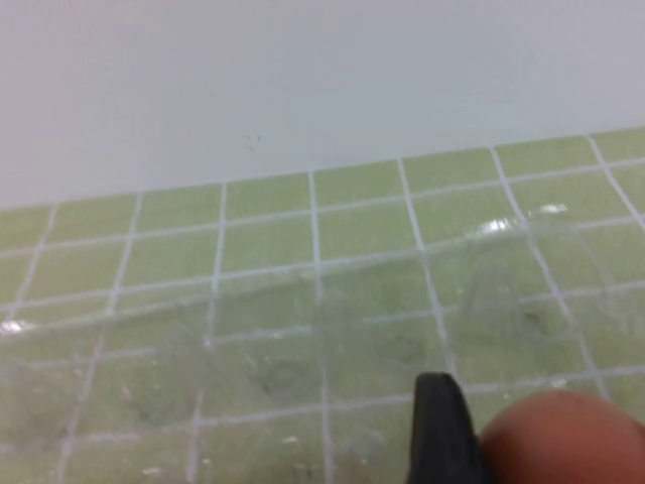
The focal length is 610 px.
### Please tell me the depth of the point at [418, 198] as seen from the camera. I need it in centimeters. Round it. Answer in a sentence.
The z-distance from the camera to the point at [418, 198] is 31 cm.

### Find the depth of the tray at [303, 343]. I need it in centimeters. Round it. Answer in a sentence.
Measured from the camera, the tray at [303, 343] is 25 cm away.

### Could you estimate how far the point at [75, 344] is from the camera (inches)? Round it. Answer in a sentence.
The z-distance from the camera to the point at [75, 344] is 11 in.

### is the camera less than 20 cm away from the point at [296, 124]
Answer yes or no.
No

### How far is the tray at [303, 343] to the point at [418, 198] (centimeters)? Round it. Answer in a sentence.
distance from the tray at [303, 343] to the point at [418, 198] is roughly 10 cm

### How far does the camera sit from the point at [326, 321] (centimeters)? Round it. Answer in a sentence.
The point at [326, 321] has a depth from the camera of 26 cm.

